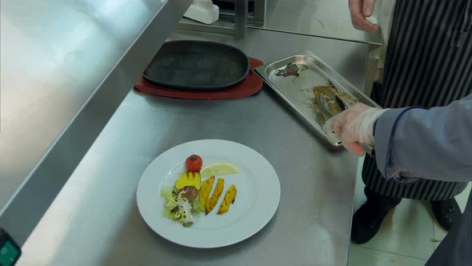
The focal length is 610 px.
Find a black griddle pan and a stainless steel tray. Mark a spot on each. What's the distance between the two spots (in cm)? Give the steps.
Black griddle pan: pixel (197, 66), depth ≈ 148.1 cm
Stainless steel tray: pixel (305, 86), depth ≈ 144.4 cm
Gap across the image ≈ 26.6 cm
Depth gap = 148.1 - 144.4 = 3.7 cm
Total distance = √(gap across the image² + depth gap²) = √(26.6² + 3.7²) = 26.9 cm
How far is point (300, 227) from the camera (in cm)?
113.5
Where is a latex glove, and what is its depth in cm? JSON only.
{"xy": [355, 126], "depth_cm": 119.6}
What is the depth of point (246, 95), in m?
1.42
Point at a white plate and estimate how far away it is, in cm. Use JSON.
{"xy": [211, 224], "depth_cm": 111.9}
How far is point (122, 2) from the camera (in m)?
0.94
